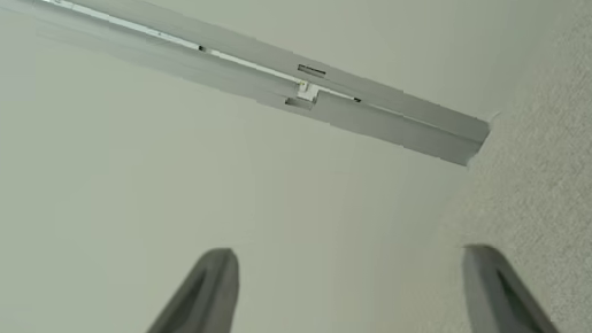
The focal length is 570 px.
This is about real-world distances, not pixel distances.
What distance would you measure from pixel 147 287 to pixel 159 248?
92 mm

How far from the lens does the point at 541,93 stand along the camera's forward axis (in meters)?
0.36

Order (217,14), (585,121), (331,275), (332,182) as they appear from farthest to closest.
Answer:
(331,275) → (332,182) → (217,14) → (585,121)

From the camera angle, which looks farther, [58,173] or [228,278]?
[58,173]

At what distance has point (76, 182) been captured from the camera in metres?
0.85

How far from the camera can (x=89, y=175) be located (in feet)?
2.77

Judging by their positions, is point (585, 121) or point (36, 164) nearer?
point (585, 121)

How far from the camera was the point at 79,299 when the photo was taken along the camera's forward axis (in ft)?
3.22

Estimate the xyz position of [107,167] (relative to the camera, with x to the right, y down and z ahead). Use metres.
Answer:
(-0.270, 0.003, 0.836)

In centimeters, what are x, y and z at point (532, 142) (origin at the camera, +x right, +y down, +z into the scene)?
(14.6, -1.4, 34.5)

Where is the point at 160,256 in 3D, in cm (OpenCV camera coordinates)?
(-21.7, 14.7, 91.6)

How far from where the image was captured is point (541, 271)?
28.2 centimetres

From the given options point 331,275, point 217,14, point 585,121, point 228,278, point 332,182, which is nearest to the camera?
point 228,278

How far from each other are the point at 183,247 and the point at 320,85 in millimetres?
350

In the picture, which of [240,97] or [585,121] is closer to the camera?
[585,121]

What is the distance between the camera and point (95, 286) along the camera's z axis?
0.96 metres

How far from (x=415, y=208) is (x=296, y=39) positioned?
30.1 cm

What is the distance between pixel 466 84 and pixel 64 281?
28.21 inches

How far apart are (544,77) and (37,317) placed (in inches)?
37.41

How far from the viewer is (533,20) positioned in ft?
2.21

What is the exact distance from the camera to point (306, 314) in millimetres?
958

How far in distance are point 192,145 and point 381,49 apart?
11.42 inches

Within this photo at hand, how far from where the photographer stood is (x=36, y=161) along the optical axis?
0.84m
